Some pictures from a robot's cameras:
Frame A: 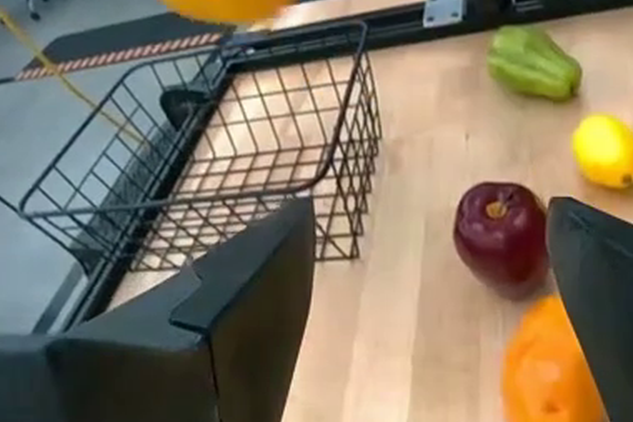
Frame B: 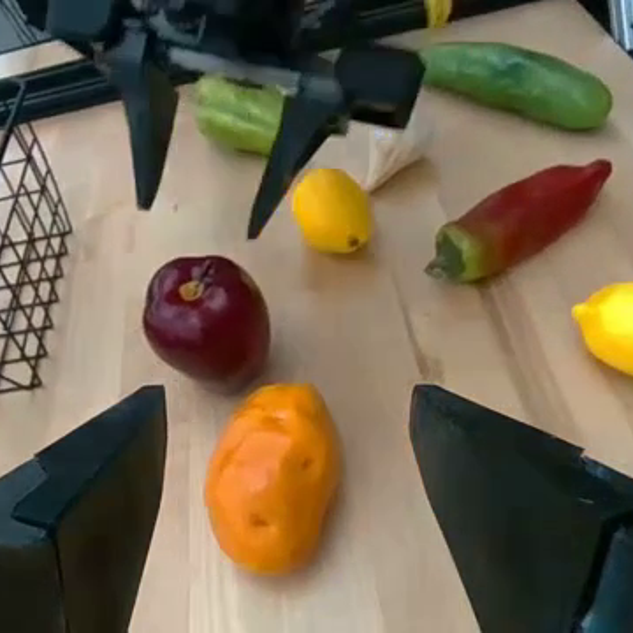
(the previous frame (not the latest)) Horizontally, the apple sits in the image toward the right.
